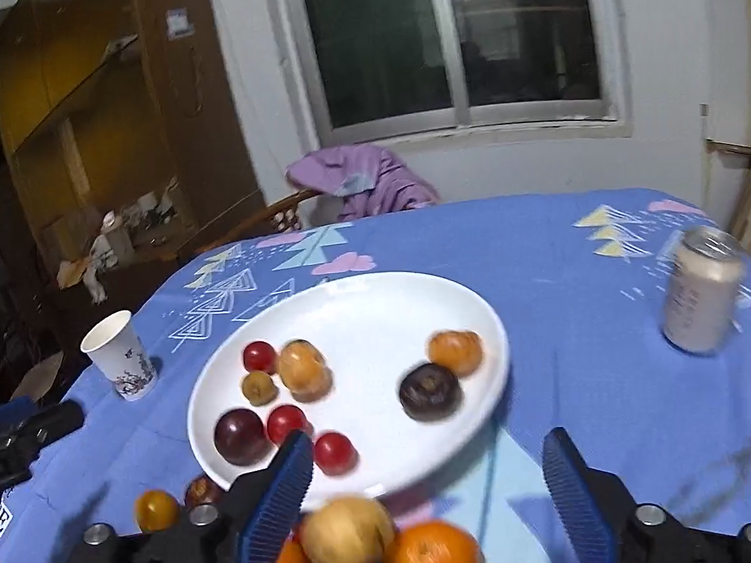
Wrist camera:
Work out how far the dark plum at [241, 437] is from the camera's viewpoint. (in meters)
0.25 meters.
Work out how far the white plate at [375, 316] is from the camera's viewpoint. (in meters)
0.38 meters.
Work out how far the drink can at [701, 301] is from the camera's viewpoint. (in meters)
0.25 meters.
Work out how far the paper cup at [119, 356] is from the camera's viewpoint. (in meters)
0.33 meters.
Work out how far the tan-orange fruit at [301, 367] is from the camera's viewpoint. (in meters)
0.30 meters.
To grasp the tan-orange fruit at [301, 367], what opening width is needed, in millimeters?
38 millimeters.
